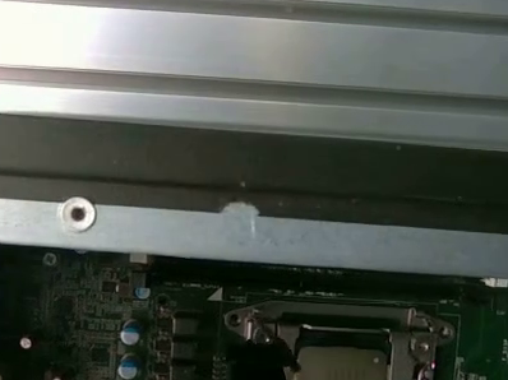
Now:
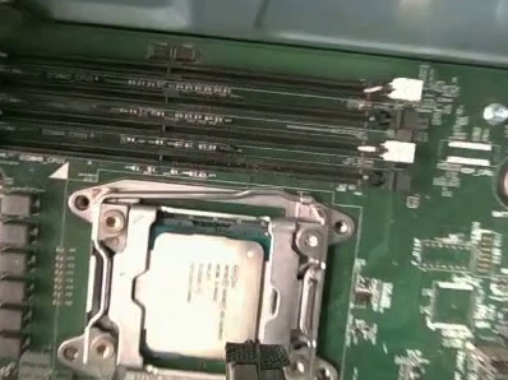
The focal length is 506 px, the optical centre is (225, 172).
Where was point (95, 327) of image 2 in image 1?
out of view
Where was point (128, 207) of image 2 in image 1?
[275, 325]
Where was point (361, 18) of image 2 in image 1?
hidden
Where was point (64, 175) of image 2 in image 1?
[219, 297]
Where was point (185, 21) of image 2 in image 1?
hidden
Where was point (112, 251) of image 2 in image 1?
hidden
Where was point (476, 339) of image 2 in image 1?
out of view
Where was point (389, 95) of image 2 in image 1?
hidden
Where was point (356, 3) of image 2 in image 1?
hidden
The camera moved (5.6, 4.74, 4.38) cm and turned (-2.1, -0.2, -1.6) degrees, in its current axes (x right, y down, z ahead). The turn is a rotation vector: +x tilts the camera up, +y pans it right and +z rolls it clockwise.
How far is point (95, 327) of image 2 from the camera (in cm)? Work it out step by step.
Same point in image 1: out of view, so can't triangulate
Depth by eye ≈ 18.5 cm
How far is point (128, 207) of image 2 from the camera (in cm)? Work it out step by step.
Same point in image 1: (275, 325)
Lens distortion: small
With the camera's turn undone = (275, 325) rotated by (2.1, 0.2, 1.6) degrees = (272, 306)
Disparity in x = 272 - 128 = 144 px
Pixels from centre = 272 - 225 = 47 px
Depth = (focal length * move right - pixels from centre * move ahead) / disparity = (506 * 5.6 - 47 * 4.38) / 144 = (2833.6 - 205.86) / 144 = 2627.74 / 144 = 18.2 cm
